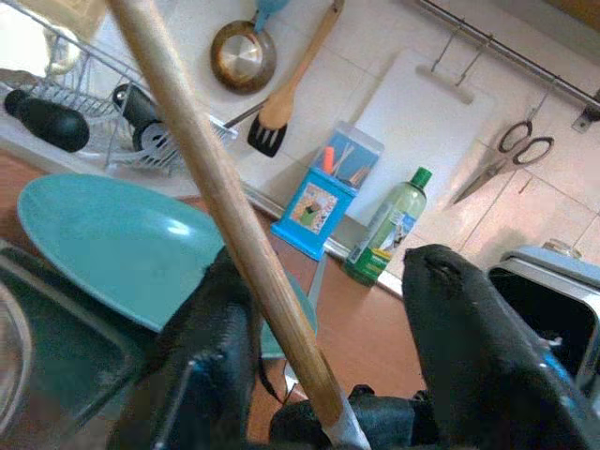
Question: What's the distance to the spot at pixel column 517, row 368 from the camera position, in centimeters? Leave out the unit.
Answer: 5.9

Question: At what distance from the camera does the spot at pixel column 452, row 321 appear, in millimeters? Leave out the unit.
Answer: 74

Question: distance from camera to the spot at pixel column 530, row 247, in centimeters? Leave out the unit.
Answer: 15.9

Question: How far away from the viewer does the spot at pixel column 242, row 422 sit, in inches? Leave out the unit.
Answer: 2.7

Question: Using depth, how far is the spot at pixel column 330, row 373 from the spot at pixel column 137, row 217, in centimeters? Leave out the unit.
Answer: 31.5

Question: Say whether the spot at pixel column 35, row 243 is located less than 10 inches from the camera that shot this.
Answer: Yep

